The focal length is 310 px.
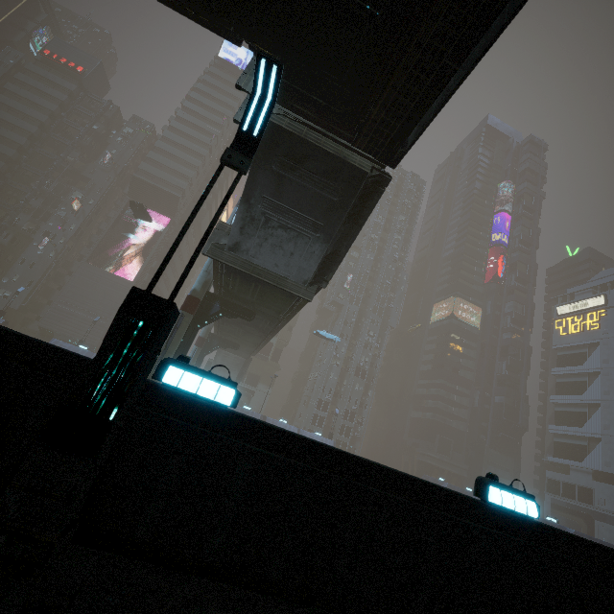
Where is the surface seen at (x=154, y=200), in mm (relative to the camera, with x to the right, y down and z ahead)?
(-28960, -20373, 58469)

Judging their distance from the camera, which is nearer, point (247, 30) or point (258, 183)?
point (247, 30)

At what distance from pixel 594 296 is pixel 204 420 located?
277 ft

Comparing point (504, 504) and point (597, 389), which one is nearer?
point (504, 504)

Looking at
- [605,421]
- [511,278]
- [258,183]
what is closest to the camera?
[258,183]

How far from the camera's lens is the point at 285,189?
1230cm

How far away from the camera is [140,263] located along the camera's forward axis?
2921 inches

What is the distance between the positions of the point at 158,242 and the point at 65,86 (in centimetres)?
3565

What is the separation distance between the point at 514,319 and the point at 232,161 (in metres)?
86.7

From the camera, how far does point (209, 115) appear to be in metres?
64.8

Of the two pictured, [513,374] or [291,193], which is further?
[513,374]

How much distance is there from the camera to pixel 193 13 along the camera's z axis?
8695mm

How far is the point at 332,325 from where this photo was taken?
244ft

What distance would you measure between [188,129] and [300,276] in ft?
209

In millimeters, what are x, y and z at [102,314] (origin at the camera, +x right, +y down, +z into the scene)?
(-34569, 1214, 51812)

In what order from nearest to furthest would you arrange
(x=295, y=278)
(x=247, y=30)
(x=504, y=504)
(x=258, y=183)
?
(x=504, y=504) → (x=247, y=30) → (x=258, y=183) → (x=295, y=278)

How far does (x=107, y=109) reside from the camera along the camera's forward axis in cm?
6378

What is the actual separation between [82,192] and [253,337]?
53373 millimetres

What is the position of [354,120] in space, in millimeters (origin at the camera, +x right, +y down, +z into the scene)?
(1470, -5774, 9500)

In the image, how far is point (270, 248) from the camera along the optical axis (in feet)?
45.9

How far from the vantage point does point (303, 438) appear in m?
4.90

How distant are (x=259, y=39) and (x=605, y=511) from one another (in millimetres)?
74162

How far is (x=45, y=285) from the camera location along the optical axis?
54156 mm
